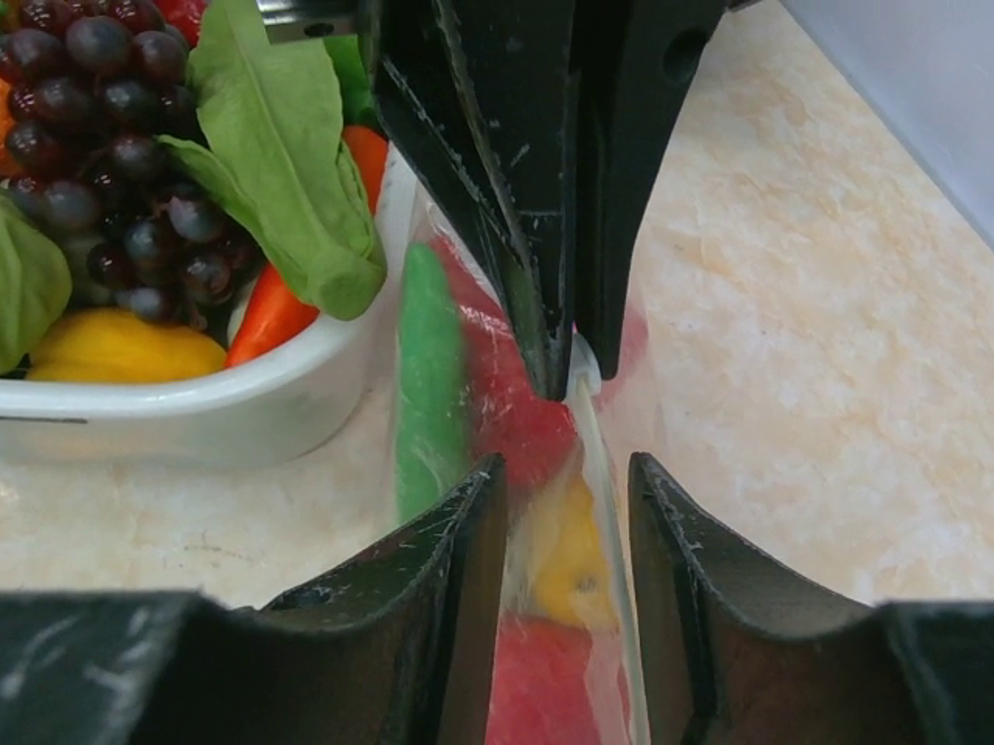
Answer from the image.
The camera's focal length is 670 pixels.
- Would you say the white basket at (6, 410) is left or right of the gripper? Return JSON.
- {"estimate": "left"}
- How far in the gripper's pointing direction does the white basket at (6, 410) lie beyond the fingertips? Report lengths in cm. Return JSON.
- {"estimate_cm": 5.4}
